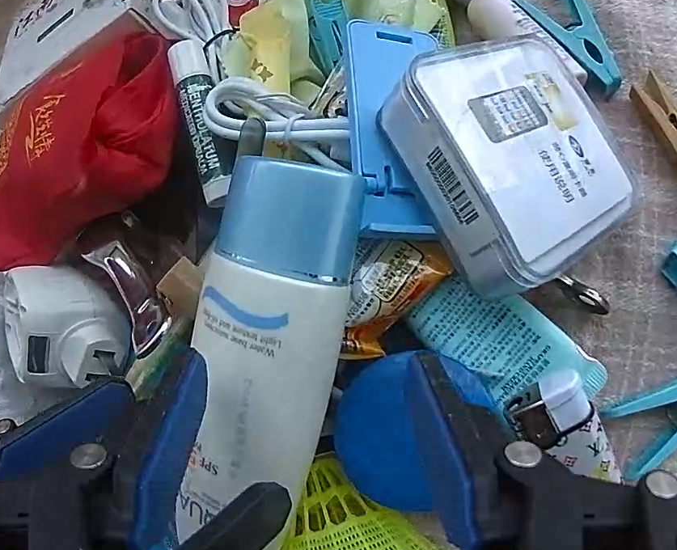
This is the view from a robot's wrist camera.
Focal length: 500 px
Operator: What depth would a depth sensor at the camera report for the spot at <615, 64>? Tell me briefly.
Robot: Estimated at 6 inches.
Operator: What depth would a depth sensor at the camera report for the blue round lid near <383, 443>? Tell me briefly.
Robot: Estimated at 5 inches.
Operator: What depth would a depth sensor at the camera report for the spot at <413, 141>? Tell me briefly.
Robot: Estimated at 5 inches.
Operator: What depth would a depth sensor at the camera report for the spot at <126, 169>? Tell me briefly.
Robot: Estimated at 6 inches.
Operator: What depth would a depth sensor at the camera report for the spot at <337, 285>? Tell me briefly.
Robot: Estimated at 5 inches.
